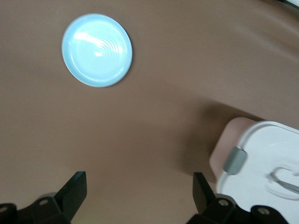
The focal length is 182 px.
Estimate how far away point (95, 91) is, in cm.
52.5
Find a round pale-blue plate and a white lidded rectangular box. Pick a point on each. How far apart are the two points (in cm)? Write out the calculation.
Round pale-blue plate: at (97, 50), depth ≈ 49.2 cm
White lidded rectangular box: at (261, 163), depth ≈ 42.5 cm
Offset across the image ≈ 50.1 cm
Depth offset = 49.2 − 42.5 = 6.7 cm
Total distance = √(offset across the image² + depth offset²) = √(50.1² + 6.7²) = 50.5 cm
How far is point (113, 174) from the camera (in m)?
0.592
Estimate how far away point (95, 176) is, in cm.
59.1
